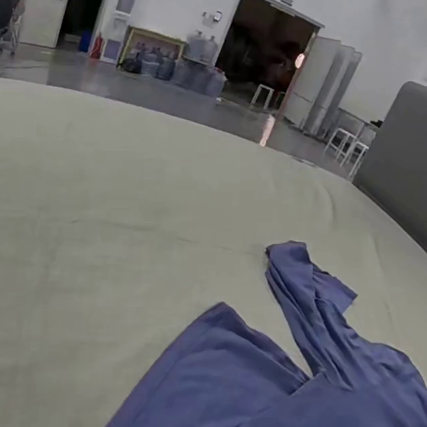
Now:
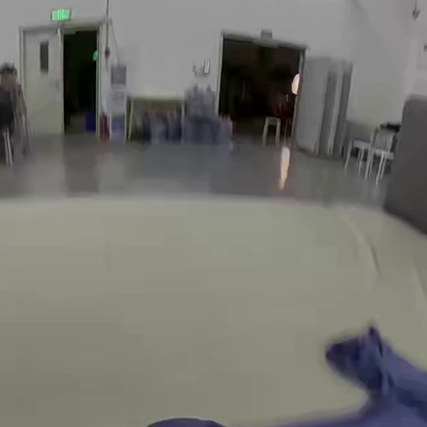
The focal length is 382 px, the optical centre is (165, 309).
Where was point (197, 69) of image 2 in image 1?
[206, 16]
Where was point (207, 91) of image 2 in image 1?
[210, 40]
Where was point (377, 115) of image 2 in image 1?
[370, 111]
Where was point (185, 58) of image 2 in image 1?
[198, 4]
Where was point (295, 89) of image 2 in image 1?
[298, 63]
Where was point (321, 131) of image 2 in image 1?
[311, 110]
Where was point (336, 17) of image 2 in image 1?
[361, 7]
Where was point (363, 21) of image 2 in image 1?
[386, 20]
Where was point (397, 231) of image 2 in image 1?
[362, 201]
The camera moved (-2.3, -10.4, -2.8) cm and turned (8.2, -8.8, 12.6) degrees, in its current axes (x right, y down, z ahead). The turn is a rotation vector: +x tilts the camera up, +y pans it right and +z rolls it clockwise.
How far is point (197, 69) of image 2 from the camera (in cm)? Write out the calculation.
Same point in image 1: (206, 16)
Lens distortion: too large to triangulate
Estimated depth ~ 598.9 cm
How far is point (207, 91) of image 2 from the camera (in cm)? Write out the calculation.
Same point in image 1: (210, 40)
Lens distortion: too large to triangulate
Estimated depth ~ 601.0 cm
